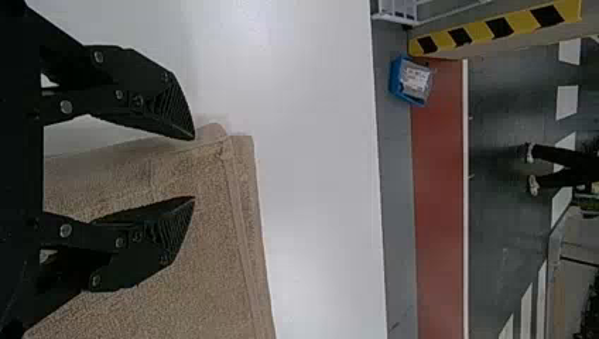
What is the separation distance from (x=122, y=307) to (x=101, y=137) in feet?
0.387

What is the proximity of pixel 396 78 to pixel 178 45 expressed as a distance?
171.6 cm

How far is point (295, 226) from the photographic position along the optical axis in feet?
1.049

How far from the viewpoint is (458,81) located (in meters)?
2.444

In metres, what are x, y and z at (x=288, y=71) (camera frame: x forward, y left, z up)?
(0.298, 0.010, 0.094)

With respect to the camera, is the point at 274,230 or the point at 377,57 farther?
the point at 377,57

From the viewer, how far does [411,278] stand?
2.124 meters

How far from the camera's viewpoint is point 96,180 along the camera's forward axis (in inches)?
7.59

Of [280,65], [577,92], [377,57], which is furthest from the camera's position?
[577,92]

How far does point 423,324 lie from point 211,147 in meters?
2.580

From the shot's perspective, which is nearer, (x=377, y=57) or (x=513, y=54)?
(x=377, y=57)

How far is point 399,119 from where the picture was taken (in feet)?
6.205

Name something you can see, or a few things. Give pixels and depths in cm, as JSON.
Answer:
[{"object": "towel", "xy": [212, 281], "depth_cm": 24.9}]

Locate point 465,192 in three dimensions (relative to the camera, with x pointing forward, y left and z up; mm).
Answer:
(2665, -1452, -215)

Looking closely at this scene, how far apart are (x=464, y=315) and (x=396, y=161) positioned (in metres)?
1.942

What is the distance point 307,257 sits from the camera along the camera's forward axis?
1.093 ft

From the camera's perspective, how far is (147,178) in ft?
0.691

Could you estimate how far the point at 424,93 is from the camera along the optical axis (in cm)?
180.9
